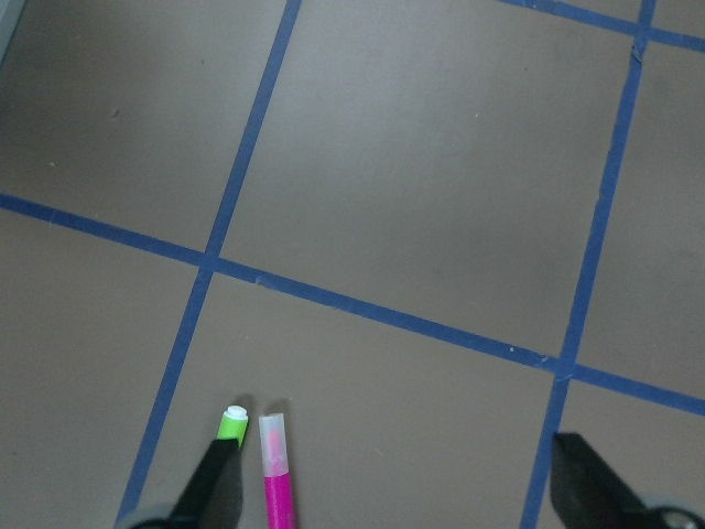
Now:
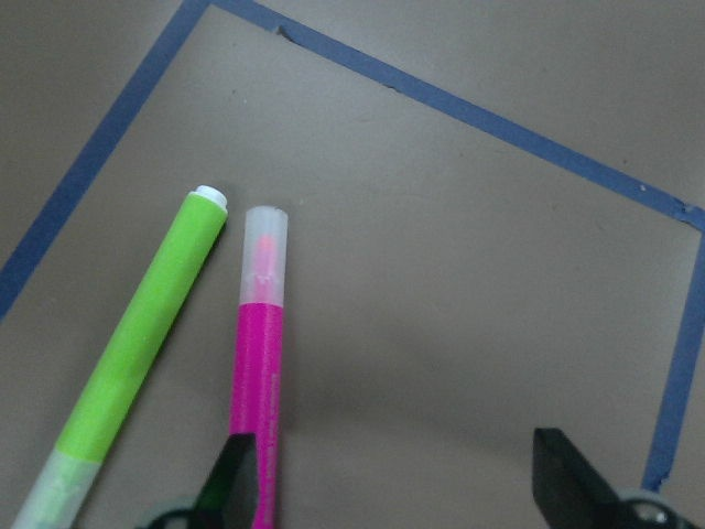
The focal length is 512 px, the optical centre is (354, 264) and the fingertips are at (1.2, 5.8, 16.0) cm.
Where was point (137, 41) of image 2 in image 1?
[174, 309]
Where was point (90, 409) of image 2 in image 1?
out of view
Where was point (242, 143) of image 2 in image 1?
[249, 365]
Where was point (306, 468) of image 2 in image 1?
out of view
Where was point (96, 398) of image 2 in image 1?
out of view
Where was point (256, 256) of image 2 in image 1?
[269, 447]
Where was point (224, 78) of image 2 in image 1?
[231, 323]
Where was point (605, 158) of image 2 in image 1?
[484, 331]
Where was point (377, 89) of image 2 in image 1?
[327, 310]
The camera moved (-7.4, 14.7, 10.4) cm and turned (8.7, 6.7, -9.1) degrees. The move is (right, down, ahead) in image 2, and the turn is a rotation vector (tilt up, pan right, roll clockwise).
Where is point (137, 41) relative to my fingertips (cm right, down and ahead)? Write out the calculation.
Match in image 1: (174, 309)
Lens distortion: small
Corrected for the turn = (174, 309) rotated by (-8.7, -6.7, 9.1) degrees = (87, 357)
Disparity in y = 357 − 41 = 316 px
Pixels from centre = 357 − 264 = 93 px
Depth = (focal length × move down − pixels from centre × move ahead) / disparity = (512 × 14.7 − 93 × 10.4) / 316 = (7526.4 − 967.2) / 316 = 6559.2 / 316 = 20.8 cm
Right of the camera = (x − centre x) × depth / focal length = (137 − 354) × 20.8 / 512 = -8.8 cm
Down from the camera = (y − centre y) × depth / focal length = (41 − 264) × 20.8 / 512 = -9.1 cm
Offset = (right, down, depth) − fingertips = (-8.8, -9.1, 20.8) − (1.2, 5.8, 16.0) = (-10.0, -14.9, 4.8) cm
If I closed now, would that point be between the fingertips? no
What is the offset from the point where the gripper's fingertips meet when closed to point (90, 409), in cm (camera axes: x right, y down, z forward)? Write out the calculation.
Match in image 1: out of view, so can't triangulate
Depth by eye ≈ 16.3 cm
Right of the camera = (x − centre x) × depth / focal length = (90 − 354) × 16.3 / 512 = -8.4 cm
Down from the camera = (y − centre y) × depth / focal length = (409 − 264) × 16.3 / 512 = 4.6 cm
Offset = (right, down, depth) − fingertips = (-8.4, 4.6, 16.3) − (1.2, 5.8, 16.0) = (-9.6, -1.2, 0.3) cm
If I closed now, would that point be between the fingertips? no
